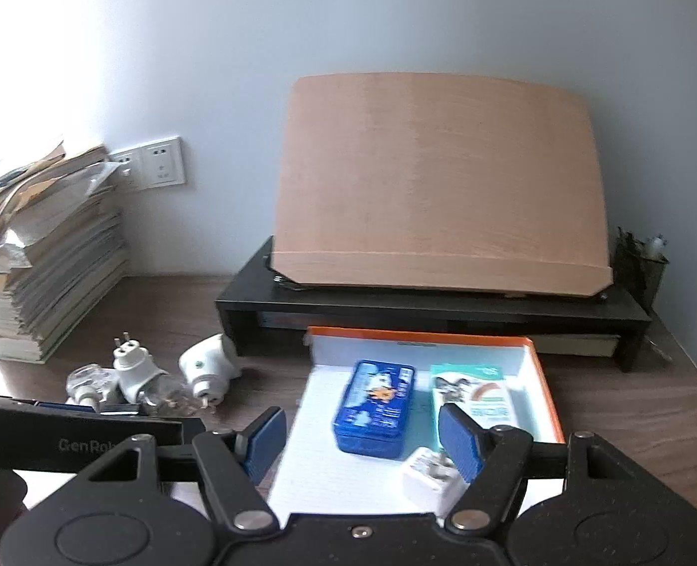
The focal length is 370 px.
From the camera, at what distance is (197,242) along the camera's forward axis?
0.612m

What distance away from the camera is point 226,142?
528 millimetres

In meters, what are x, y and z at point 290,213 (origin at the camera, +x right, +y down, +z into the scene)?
(-0.066, -0.079, 0.417)

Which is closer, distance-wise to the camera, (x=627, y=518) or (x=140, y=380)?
(x=627, y=518)

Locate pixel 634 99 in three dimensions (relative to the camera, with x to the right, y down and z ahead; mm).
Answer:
(418, -292, 383)

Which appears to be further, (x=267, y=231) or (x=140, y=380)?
(x=267, y=231)

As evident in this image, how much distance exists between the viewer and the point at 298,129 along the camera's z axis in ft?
1.403

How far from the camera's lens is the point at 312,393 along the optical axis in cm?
36.0

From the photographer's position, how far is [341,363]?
15.31 inches

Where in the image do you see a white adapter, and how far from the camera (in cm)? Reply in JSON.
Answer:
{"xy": [430, 482], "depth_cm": 22.0}

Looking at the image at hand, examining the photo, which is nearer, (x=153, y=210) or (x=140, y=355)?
(x=140, y=355)

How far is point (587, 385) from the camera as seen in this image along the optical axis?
0.338 meters

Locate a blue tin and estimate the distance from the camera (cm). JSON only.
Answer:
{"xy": [372, 415], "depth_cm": 28.9}

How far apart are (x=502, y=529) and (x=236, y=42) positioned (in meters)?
0.604

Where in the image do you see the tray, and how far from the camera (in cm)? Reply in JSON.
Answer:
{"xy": [542, 388], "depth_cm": 28.3}

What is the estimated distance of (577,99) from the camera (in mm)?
378

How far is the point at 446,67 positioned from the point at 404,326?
0.352 metres

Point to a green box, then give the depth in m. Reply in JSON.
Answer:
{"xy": [475, 398], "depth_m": 0.299}

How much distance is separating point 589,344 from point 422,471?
279 millimetres

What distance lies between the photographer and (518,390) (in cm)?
33.7

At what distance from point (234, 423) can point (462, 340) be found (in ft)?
0.781
